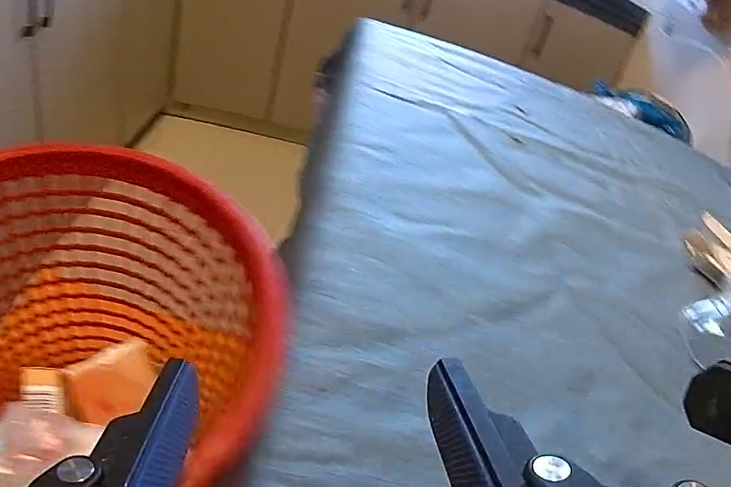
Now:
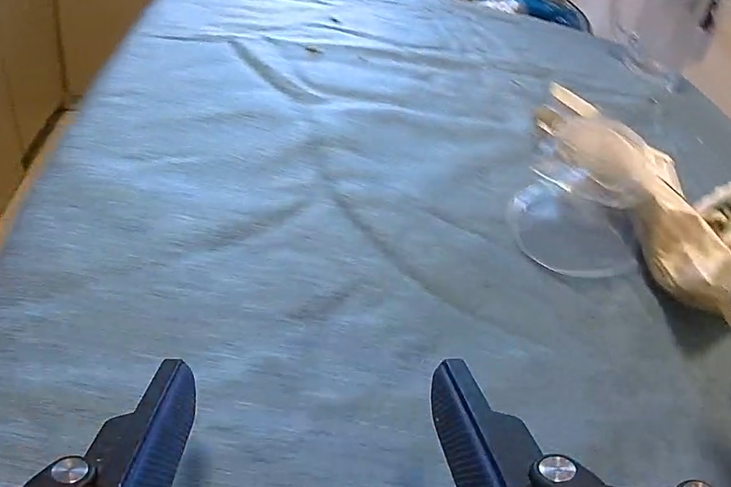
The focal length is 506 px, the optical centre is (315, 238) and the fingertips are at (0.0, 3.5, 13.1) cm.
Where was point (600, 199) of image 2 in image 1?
out of view
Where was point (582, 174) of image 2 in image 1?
out of view
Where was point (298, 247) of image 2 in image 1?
[557, 331]
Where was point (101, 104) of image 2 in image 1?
[357, 153]
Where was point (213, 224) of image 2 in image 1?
[493, 298]
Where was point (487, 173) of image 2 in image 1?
[662, 285]
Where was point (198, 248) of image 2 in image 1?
[486, 317]
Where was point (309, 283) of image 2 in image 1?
[569, 364]
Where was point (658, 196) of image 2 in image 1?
out of view
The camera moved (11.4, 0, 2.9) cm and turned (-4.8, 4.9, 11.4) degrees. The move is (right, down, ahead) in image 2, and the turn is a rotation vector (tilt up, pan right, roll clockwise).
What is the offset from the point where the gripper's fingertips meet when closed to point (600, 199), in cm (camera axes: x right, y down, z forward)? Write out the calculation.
Same point in image 1: out of view, so can't triangulate
Depth by eye ~ 19.7 cm
Right of the camera ~ 12.6 cm
Down from the camera ~ -1.7 cm
From the fingertips = (right, down, depth) - fingertips = (12.6, -1.7, 19.7) - (0.0, 3.5, 13.1) = (12.6, -5.2, 6.6) cm
Is that point where the fingertips would close? no
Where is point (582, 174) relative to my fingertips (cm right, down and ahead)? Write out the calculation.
Same point in image 1: out of view, so can't triangulate
Depth by eye ~ 20.2 cm
Right of the camera ~ 12.0 cm
Down from the camera ~ -2.8 cm
From the fingertips = (right, down, depth) - fingertips = (12.0, -2.8, 20.2) - (0.0, 3.5, 13.1) = (12.0, -6.3, 7.1) cm
Is that point where the fingertips would close? no
